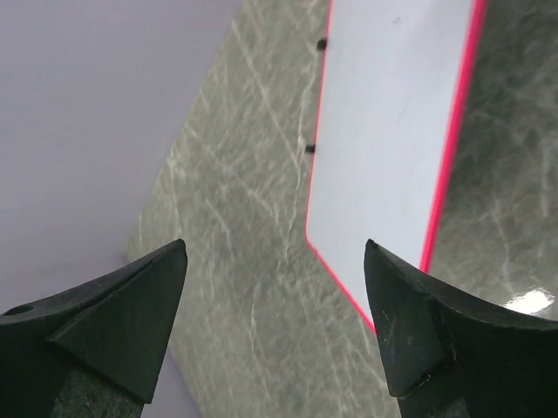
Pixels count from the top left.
deeper object, the surface at x=296, y=96 vs the surface at x=493, y=58 - the surface at x=296, y=96
the surface at x=339, y=178 depth beyond the surface at x=391, y=304 - 11.9 in
shallower of the surface at x=76, y=111 and the surface at x=25, y=301 - the surface at x=76, y=111
depth reading for the surface at x=279, y=198 - 23.9 in
